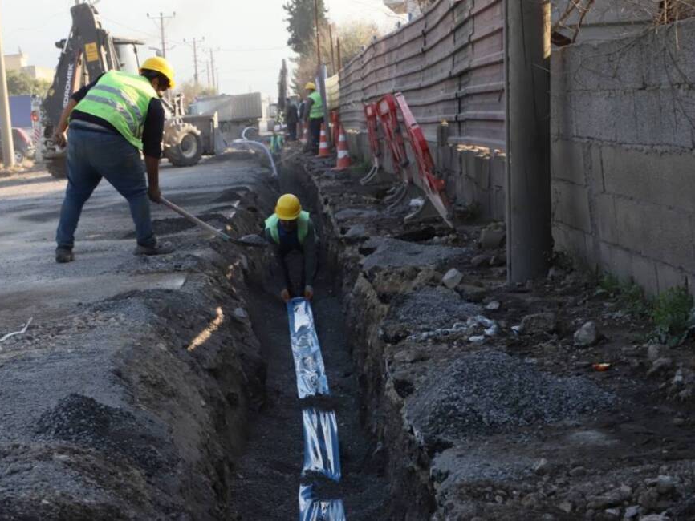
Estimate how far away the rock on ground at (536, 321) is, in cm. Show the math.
Edge pixels: (519, 324), (557, 322)
Real span ≈ 18.2 cm
Span in pixels = √((557 − 519)² + (324 − 322)²) = 38 px
Focal length ≈ 1010 px
Distance = focal length × real span ÷ span in pixels = 1010 × 18.2 ÷ 38 = 483.7 cm
